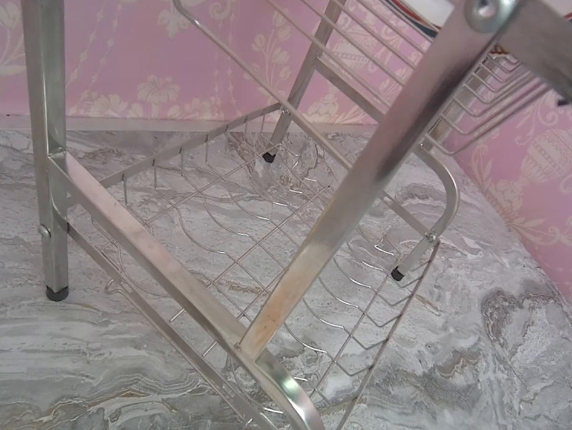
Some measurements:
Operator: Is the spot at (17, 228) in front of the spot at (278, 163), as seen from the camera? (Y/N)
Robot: Y
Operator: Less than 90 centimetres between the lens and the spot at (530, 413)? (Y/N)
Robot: Y
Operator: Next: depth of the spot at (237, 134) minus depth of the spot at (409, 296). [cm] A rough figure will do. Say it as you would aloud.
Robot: eight centimetres
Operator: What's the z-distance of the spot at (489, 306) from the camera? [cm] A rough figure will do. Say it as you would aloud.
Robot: fifty-seven centimetres
